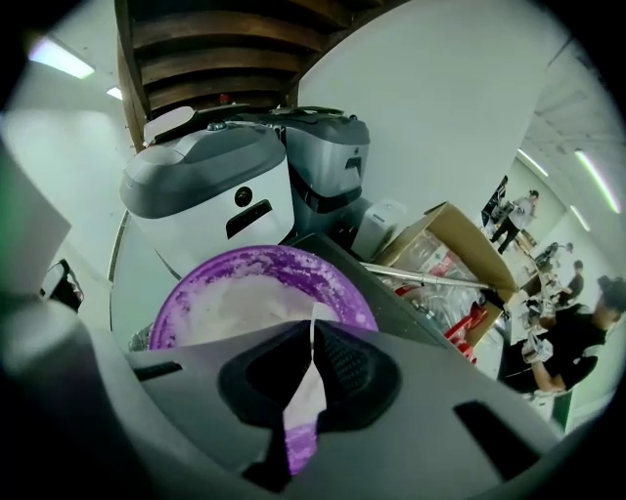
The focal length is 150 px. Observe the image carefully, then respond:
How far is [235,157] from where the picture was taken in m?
0.28

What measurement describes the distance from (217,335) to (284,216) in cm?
46.1

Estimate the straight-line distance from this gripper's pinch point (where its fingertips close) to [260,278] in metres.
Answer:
0.07

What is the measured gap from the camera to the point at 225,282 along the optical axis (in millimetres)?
133

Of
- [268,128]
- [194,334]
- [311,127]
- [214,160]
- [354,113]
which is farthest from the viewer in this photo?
[354,113]

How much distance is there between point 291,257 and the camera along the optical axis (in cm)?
13.4

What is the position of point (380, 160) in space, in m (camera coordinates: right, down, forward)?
(0.509, -0.653, 0.961)

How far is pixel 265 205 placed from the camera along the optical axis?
42.7 centimetres

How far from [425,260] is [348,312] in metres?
0.63

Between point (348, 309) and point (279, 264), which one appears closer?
point (348, 309)

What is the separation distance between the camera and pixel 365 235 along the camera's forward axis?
2.740 ft

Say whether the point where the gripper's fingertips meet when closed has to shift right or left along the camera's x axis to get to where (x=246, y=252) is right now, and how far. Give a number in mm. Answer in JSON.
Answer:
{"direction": "left", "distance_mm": 53}

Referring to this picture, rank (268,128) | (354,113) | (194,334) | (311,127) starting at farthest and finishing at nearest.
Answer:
(354,113) → (311,127) → (268,128) → (194,334)

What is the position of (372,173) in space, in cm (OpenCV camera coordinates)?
(47.6, -58.9, 105.7)

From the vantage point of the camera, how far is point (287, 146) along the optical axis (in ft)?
2.29

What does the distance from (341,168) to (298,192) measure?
0.28m

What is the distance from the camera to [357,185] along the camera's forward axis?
93.4 cm

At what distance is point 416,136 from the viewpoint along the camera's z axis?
0.70m

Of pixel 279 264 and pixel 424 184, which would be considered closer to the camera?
pixel 279 264

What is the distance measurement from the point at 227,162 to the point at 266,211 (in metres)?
0.19

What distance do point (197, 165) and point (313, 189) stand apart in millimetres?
621

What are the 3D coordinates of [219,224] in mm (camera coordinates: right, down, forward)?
(-230, -57, 328)

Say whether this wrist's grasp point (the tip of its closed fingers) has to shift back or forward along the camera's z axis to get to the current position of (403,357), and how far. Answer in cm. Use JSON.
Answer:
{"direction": "back", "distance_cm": 6.0}

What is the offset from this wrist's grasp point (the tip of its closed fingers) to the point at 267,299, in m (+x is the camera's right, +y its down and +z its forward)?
(-0.044, 0.007, 0.053)

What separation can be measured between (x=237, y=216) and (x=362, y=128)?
79.2 centimetres

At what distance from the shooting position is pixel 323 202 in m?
0.82

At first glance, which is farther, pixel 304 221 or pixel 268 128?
pixel 304 221
